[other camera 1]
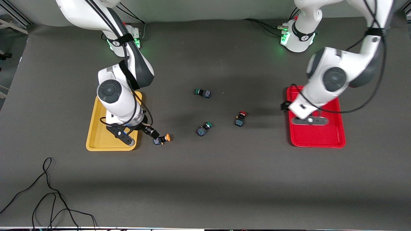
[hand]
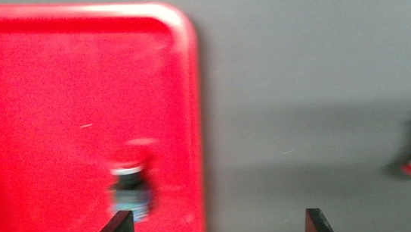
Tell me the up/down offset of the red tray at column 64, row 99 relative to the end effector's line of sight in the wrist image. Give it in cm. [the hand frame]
6.8 up

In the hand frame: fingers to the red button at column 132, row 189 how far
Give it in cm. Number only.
18.3

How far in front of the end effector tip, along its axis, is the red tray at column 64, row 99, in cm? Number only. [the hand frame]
16.4

